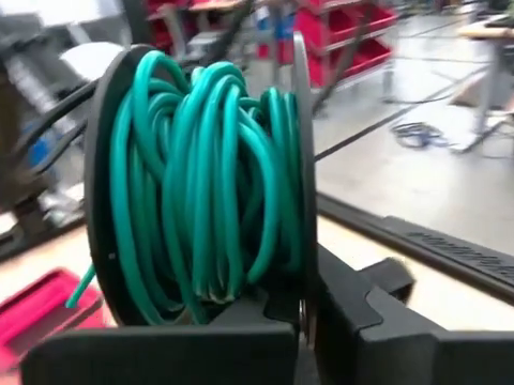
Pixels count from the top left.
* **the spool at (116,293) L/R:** Left.
